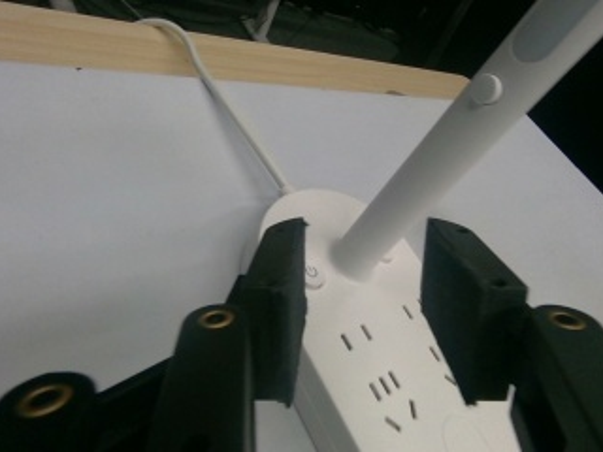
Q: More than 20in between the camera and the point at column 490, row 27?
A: Yes.
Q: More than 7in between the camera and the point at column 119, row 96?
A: Yes.
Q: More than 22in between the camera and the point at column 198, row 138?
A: No.
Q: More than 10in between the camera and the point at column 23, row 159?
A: No.
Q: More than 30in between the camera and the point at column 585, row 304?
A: No.
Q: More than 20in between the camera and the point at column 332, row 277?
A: No.
